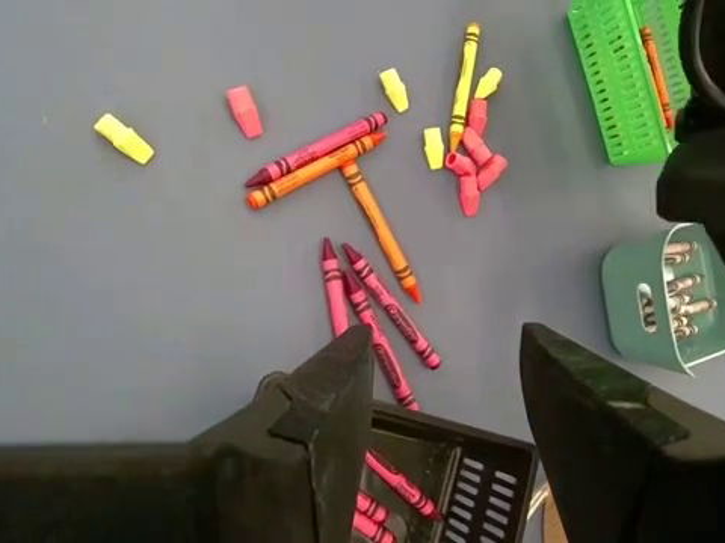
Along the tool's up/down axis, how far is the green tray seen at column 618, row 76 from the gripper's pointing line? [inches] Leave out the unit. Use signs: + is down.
-2.5
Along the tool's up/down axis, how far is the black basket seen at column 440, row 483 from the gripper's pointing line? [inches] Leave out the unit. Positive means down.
6.3
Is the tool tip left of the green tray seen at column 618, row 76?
Yes
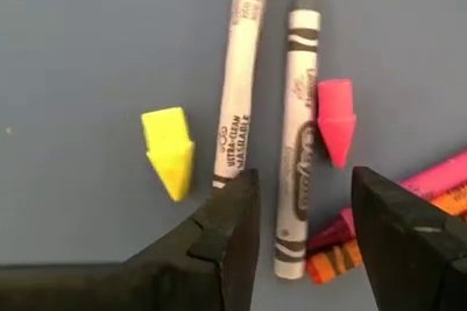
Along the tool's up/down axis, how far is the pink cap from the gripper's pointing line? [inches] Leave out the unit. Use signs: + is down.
-0.8
